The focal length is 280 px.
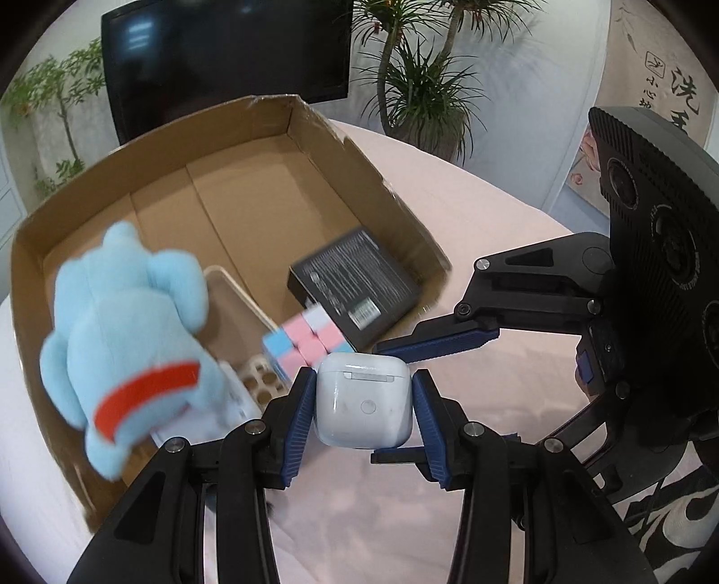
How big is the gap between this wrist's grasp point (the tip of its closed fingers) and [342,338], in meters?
0.101

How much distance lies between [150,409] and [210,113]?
1.130 ft

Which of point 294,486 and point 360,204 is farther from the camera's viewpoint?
point 360,204

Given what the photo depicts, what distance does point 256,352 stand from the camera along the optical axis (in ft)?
0.863

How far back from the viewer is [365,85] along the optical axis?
134.3cm

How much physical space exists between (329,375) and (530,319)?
0.309 feet

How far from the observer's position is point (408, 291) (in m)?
0.294

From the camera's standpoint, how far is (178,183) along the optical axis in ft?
0.960

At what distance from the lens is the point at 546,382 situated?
29.0 cm

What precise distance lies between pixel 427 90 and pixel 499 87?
666mm

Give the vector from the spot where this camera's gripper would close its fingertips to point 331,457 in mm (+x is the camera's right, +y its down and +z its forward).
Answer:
(-26, 110, 100)

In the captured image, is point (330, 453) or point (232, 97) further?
point (232, 97)

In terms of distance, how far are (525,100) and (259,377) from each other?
201.3cm

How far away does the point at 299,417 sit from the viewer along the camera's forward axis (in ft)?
0.286

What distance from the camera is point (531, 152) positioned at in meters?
1.387

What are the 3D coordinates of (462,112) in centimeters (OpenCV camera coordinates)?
(59.0, -109.4, 125.0)

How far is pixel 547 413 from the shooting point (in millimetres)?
263

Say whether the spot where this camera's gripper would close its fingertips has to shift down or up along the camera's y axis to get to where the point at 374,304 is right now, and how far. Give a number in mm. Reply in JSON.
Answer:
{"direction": "up", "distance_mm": 33}

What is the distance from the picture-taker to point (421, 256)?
306mm

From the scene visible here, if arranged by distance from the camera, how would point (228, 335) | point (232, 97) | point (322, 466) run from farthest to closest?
point (232, 97), point (228, 335), point (322, 466)

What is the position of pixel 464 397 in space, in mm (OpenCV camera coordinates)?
(114, 103, 277)

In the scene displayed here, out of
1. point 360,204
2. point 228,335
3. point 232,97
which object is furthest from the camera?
point 232,97

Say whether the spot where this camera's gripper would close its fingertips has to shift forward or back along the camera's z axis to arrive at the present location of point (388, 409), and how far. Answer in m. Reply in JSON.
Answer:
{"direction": "back", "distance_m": 0.024}

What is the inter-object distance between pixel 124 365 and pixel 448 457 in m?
0.189

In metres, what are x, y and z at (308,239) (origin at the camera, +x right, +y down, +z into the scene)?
(-0.063, -0.077, 0.330)

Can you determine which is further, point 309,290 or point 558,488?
point 309,290

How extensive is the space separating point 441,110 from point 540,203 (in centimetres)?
100.5
